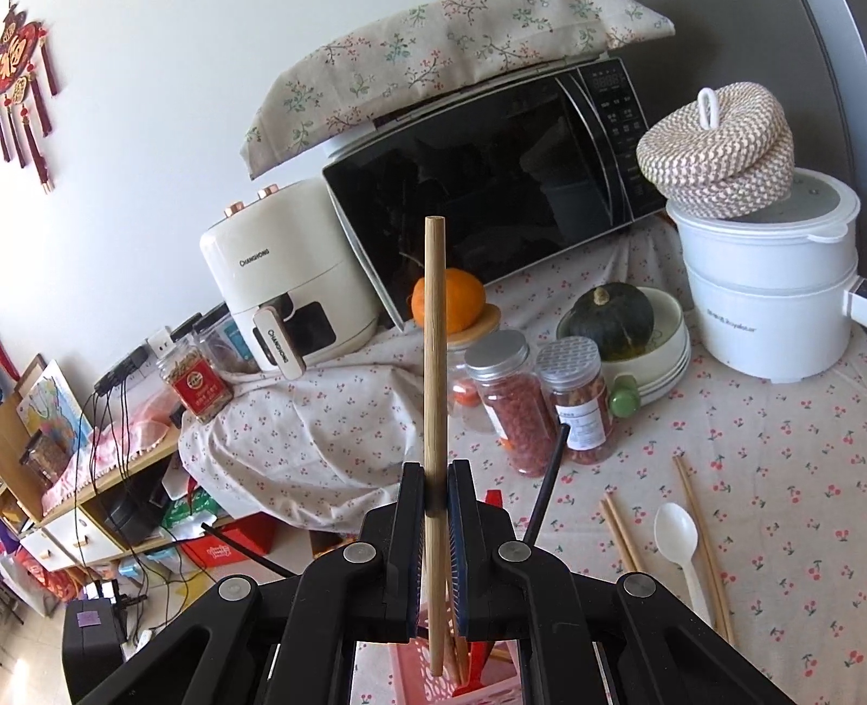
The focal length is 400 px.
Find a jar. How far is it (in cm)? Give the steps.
Position in the image: (498, 360)
Endpoints: (489, 416), (542, 393)
Size in pixels = √((542 - 489)² + (416 - 393)²) = 58 px
Physical size ≈ 5.3 cm
Depth = focal length × physical size / size in pixels = 400 × 5.3 / 58 = 36.6 cm
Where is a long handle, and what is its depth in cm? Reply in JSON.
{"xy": [434, 226], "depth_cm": 13.1}
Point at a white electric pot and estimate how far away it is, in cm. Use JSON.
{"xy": [772, 248], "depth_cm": 24.3}
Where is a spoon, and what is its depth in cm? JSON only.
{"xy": [675, 532], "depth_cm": 26.9}
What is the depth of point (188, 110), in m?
0.632
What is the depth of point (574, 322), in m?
0.426
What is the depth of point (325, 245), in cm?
59.6
